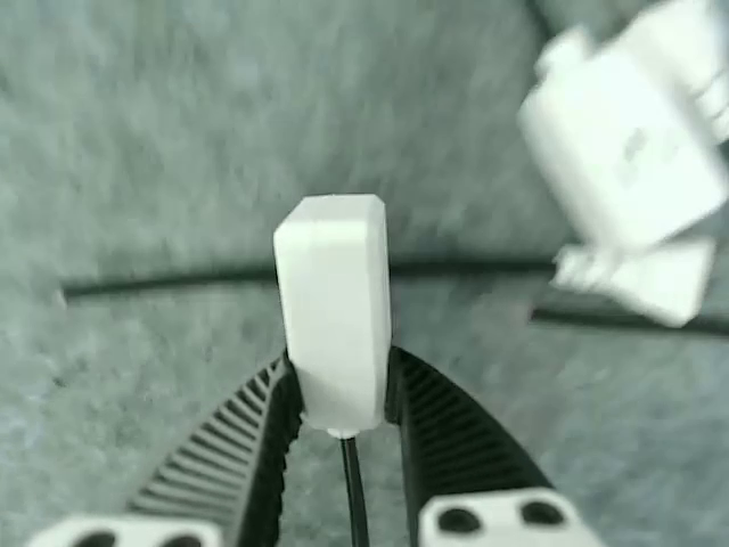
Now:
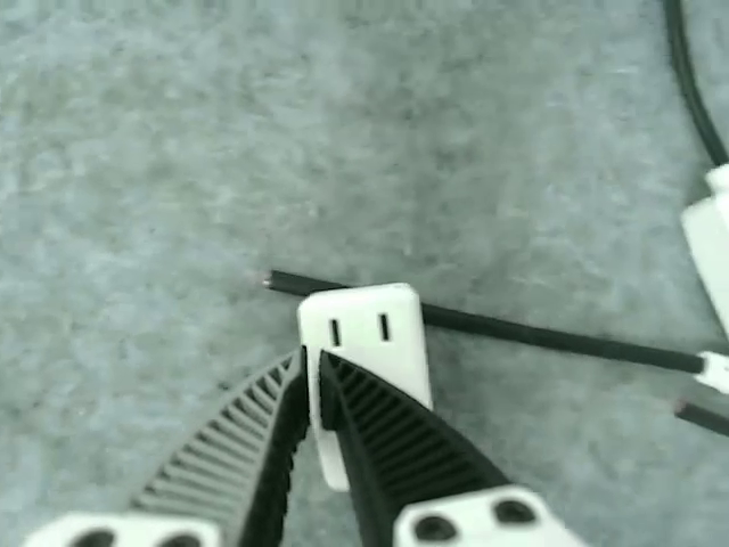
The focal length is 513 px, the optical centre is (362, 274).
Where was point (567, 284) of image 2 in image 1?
[404, 211]
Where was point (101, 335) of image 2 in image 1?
out of view
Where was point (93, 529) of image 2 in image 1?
on the gripper
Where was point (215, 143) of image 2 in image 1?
out of view
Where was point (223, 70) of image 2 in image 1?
out of view
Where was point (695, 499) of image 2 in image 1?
[570, 393]
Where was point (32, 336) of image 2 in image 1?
out of view
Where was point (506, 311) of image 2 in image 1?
hidden
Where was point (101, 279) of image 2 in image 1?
out of view
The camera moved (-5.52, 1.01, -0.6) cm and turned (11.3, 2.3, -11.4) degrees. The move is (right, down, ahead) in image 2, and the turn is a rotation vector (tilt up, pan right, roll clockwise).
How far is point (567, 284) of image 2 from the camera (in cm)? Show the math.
In image 1: (404, 211)
Lens distortion: small
With the camera's turn undone = (404, 211) rotated by (-11.3, -2.3, 11.4) degrees = (385, 319)
Parallax in x = 385 − 567 = -182 px
Pixels from centre = 385 − 362 = 23 px
Depth = (focal length × move right − pixels from centre × move ahead) / parallax = (513 × (-5.52) − 23 × (-0.6)) / (-182) = (-2831.76 − (-13.8)) / (-182) = -2817.96 / (-182) = 15.5 cm
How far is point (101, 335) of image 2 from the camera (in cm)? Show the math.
In image 1: out of view, so can't triangulate
Depth ≈ 13.7 cm
